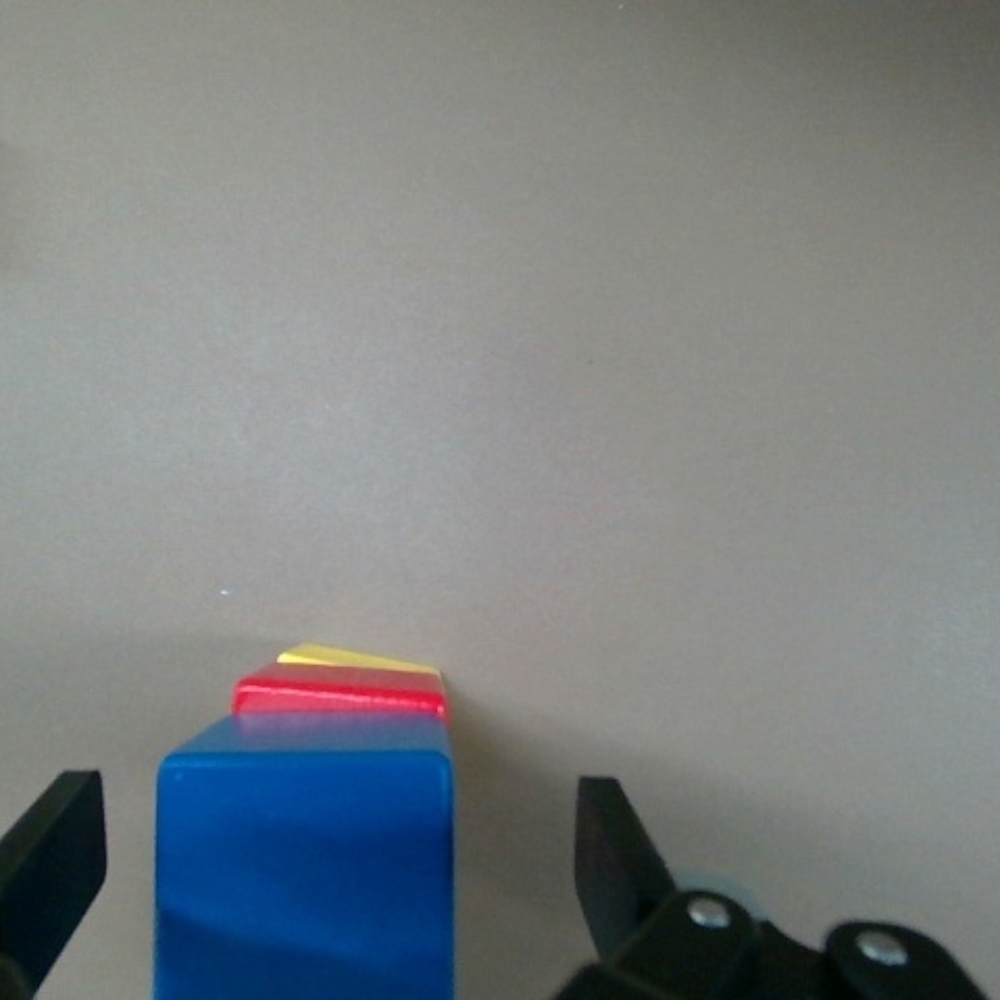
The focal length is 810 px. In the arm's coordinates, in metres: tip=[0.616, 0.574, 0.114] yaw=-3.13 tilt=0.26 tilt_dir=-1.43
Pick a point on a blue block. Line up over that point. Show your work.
Blue block: pixel (309, 863)
Where the gripper would land: (350, 796)
Error right in the picture ~ -0.005 m
Error up in the picture ~ -0.007 m
Picture right, in the arm's axes = (cos(yaw), sin(yaw)) = (cos(-3.13), sin(-3.13)) = (-1.000, -0.012)
Picture up, in the arm's axes = (-sin(yaw), cos(yaw)) = (0.012, -1.000)
Move = error right * picture right + error up * picture up = -0.005 * (-1.000, -0.012) + (-0.007) * (0.012, -1.000) = (0.005, 0.007) m
Goal = tip + move = (0.616, 0.574) + (0.005, 0.007) = (0.621, 0.581) m
Distance to move = sqrt(0.005**2 + 0.007**2) = 0.009 m
Lined up before moving (within 0.02 m)? 0.009 < 0.02, so yes
